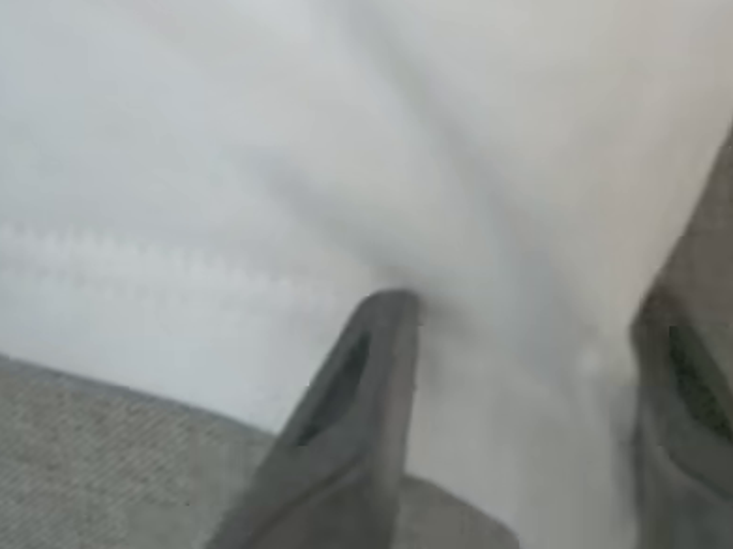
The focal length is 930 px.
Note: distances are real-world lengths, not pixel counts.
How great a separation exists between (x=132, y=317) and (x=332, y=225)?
0.029 meters

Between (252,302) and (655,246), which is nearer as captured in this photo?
(655,246)

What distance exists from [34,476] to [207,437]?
0.075ft

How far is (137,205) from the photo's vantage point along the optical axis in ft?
0.375

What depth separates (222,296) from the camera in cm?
11.4

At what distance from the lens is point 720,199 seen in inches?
3.48

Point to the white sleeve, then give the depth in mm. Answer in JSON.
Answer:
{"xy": [250, 15], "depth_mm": 104}

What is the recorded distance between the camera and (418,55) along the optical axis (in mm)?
98

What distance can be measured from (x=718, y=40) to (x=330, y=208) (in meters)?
0.046

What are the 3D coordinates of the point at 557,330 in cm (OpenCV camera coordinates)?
(2.1, 0.6, 9.8)

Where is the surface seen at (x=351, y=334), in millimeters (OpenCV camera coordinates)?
(-1, 6, 98)

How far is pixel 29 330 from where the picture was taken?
0.400ft

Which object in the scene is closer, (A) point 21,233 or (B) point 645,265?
(B) point 645,265

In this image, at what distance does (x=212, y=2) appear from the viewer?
0.105 m

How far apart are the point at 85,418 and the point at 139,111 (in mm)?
37

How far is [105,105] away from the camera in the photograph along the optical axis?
4.37 inches

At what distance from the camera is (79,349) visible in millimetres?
121
